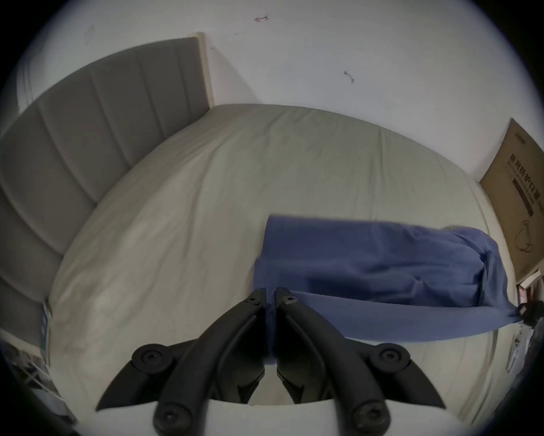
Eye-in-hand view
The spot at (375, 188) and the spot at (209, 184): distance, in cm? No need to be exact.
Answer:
31 cm.
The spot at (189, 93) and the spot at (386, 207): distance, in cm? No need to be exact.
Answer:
72 cm.
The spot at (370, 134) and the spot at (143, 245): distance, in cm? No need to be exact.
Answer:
65 cm.
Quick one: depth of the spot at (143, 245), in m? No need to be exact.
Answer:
0.20 m.
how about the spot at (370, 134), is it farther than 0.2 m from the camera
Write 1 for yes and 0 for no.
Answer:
1
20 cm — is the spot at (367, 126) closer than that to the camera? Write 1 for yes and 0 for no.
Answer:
0
